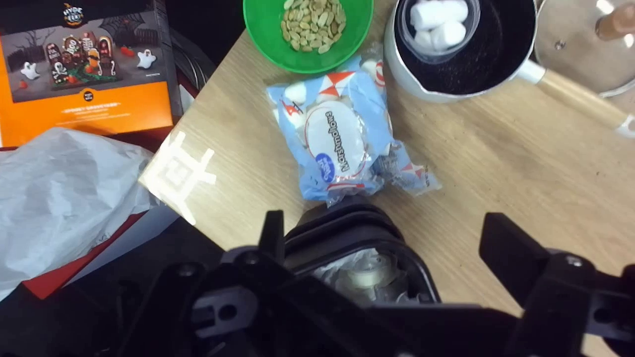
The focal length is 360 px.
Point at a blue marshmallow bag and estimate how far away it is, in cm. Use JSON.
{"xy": [331, 110], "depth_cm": 45.2}
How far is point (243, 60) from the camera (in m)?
0.52
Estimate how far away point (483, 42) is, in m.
0.49
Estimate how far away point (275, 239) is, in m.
0.13
